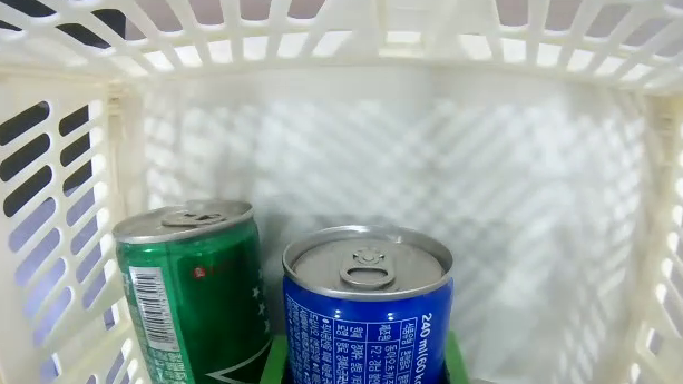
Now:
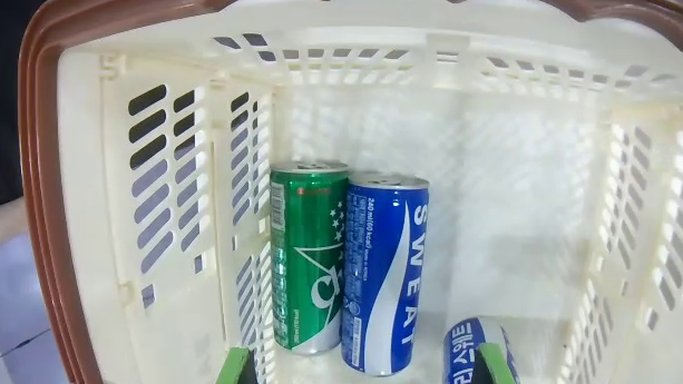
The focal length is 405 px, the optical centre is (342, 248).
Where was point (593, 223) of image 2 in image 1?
[643, 277]
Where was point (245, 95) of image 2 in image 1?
[38, 108]
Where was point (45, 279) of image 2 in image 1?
out of view
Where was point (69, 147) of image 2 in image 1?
out of view
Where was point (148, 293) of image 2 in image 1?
out of view
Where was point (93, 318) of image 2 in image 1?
out of view
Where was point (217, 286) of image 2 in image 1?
out of view
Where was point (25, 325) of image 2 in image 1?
out of view
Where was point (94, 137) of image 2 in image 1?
out of view
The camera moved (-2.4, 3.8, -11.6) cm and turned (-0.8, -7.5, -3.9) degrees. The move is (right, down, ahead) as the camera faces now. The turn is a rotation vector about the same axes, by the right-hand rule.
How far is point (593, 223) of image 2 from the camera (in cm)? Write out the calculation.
Same point in image 1: (643, 277)
Lens distortion: too large to triangulate
Depth ≈ 24.6 cm
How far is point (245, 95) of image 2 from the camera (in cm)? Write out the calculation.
Same point in image 1: (38, 108)
Lens distortion: too large to triangulate
Depth ≈ 22.8 cm
